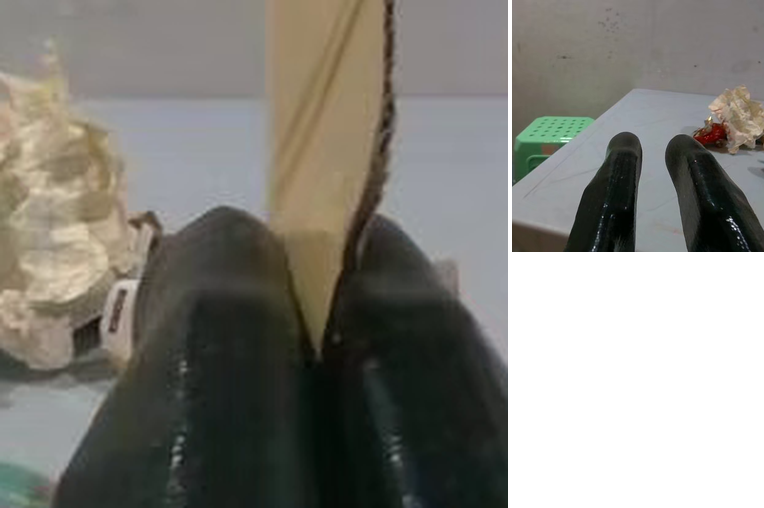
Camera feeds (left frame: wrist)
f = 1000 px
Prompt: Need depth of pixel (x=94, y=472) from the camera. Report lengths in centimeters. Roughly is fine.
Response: Around 6 cm.

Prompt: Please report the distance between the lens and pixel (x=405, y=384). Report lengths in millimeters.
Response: Around 65 mm.

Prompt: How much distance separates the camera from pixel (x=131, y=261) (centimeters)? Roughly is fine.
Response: Around 38 cm.

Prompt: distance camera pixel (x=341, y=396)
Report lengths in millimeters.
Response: Around 68 mm.

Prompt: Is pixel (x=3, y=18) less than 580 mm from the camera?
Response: No.

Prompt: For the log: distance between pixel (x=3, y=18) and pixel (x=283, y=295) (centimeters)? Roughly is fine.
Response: Around 88 cm.

